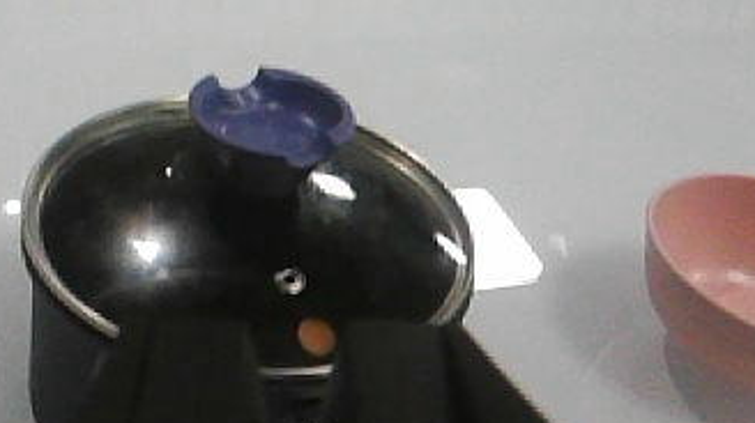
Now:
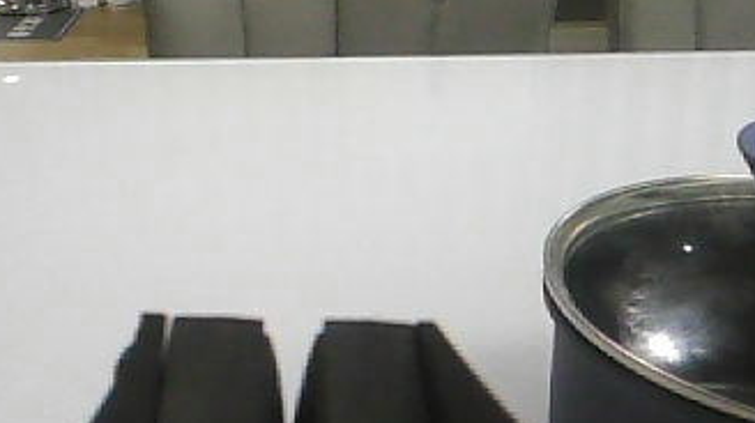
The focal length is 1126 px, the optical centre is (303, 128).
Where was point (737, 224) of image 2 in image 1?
[190, 160]
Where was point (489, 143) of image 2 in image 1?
[8, 1]
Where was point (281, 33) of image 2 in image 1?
out of view
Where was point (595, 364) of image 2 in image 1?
[58, 311]
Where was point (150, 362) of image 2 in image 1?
on the gripper
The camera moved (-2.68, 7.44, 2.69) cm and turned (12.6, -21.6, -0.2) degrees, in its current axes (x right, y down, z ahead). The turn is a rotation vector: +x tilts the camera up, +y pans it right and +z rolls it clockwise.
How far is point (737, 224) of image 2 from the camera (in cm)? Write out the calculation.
In image 1: (190, 160)
Lens distortion: small
Corrected for the turn = (190, 160) rotated by (-12.6, 21.6, 0.2) degrees = (628, 423)
Shift in y = 423 − 224 = 199 px
Pixels from centre = 423 − 128 = 295 px
Depth = (focal length × move down − pixels from centre × move ahead) ÷ shift = (1126 × 7.44 − 295 × 2.69) ÷ 199 = (8377.44 − 793.55) ÷ 199 = 7583.89 ÷ 199 = 38.1 cm
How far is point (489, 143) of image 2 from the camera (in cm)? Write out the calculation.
In image 1: (8, 1)
Lens distortion: small
Corrected for the turn = (8, 1) rotated by (-12.6, 21.6, 0.2) degrees = (441, 252)
Shift in y = 252 − 143 = 109 px
Pixels from centre = 252 − 128 = 124 px
Depth = (focal length × move down − pixels from centre × move ahead) ÷ shift = (1126 × 7.44 − 124 × 2.69) ÷ 109 = (8377.44 − 333.56) ÷ 109 = 8043.88 ÷ 109 = 73.8 cm
